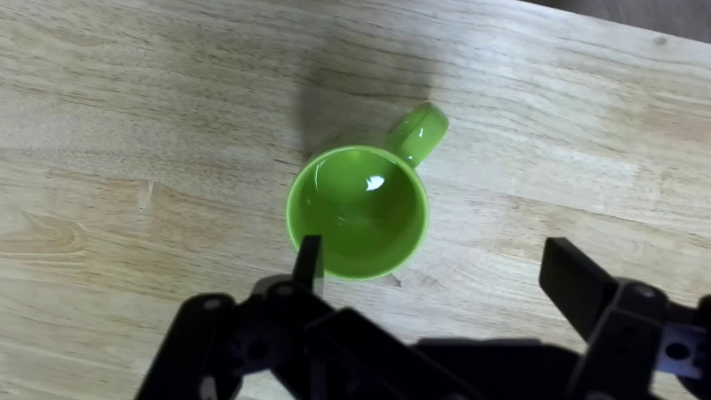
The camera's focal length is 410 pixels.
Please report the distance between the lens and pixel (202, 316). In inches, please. 4.0
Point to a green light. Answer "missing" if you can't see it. missing
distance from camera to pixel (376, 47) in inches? 11.9
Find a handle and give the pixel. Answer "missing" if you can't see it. (421, 133)
